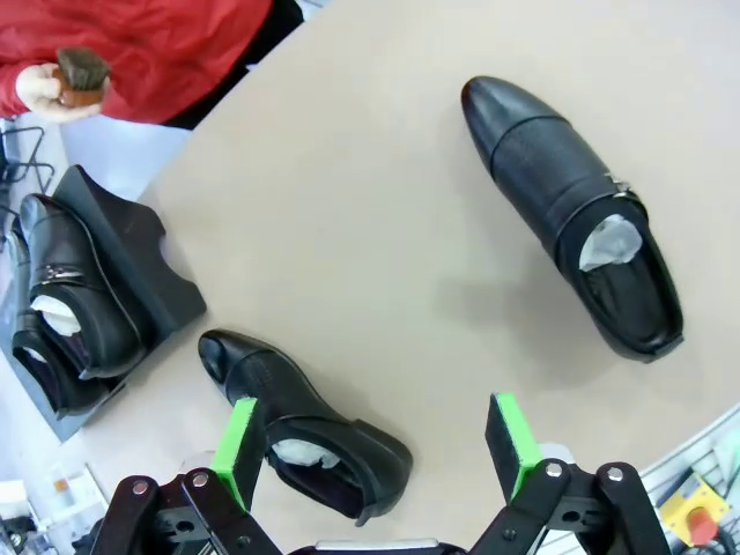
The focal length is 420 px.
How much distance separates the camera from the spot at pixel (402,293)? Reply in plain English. The spot at pixel (402,293) is at a depth of 0.398 m.
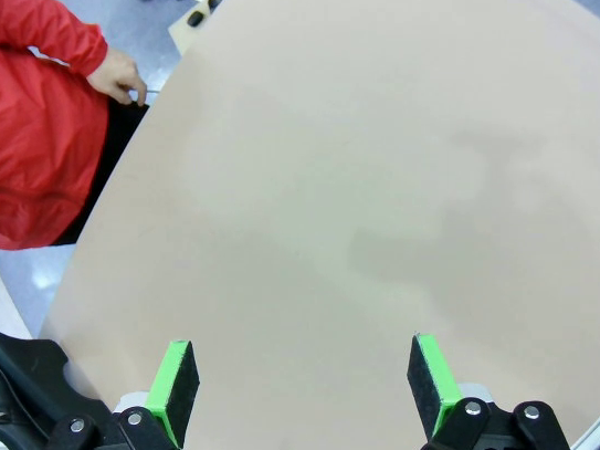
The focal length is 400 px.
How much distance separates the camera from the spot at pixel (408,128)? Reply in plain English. The spot at pixel (408,128) is at a depth of 0.351 m.
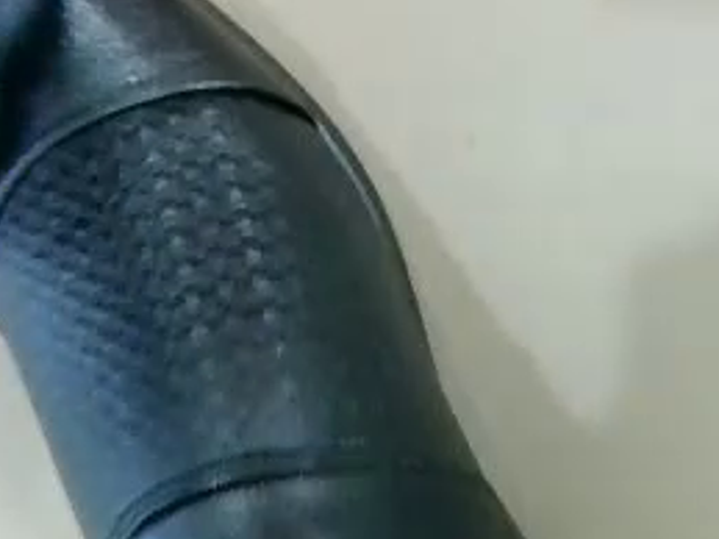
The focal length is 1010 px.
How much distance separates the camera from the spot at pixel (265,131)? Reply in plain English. The spot at pixel (265,131) is at a depth of 0.186 m.
